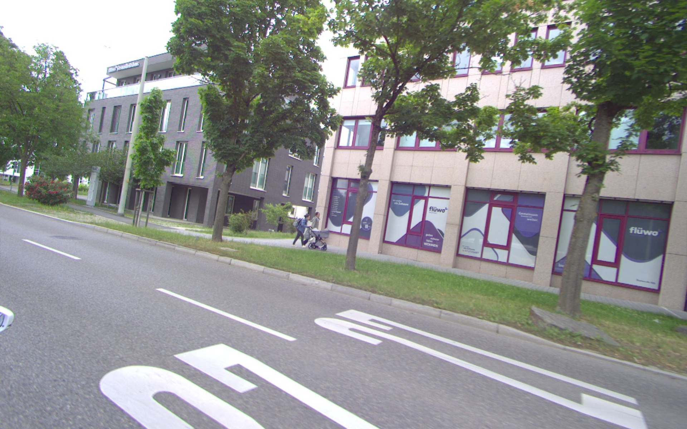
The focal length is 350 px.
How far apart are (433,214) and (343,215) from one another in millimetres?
5062

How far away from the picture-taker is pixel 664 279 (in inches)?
464

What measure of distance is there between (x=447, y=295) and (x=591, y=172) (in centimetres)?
401

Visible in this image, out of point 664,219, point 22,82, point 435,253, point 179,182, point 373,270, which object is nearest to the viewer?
point 373,270

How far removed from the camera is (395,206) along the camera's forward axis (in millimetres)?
17715

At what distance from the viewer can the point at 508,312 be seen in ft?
23.2

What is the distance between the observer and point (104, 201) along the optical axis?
36.0 m

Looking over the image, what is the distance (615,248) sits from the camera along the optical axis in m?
12.8

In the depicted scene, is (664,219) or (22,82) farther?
(22,82)

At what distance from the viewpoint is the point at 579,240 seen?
25.1 feet

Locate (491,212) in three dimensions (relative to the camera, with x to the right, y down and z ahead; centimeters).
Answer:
(630, -48, 1520)

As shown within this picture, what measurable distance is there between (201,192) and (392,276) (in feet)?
76.7

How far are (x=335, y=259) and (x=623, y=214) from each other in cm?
1046

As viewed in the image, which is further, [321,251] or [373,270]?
[321,251]

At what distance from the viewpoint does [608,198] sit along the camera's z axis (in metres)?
12.9

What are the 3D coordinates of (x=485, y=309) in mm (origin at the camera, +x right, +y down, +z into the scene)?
(2819, 1640, 7085)

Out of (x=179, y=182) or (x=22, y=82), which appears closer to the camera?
(x=22, y=82)

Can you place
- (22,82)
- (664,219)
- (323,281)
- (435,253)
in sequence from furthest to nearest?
(22,82) > (435,253) > (664,219) > (323,281)

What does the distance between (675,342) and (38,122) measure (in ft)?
97.2

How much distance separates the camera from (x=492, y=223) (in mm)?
15157

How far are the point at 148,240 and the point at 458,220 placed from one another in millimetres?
12126

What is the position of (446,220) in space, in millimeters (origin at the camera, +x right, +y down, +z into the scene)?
(4661, -156, 16262)

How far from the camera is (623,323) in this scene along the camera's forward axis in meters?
7.60
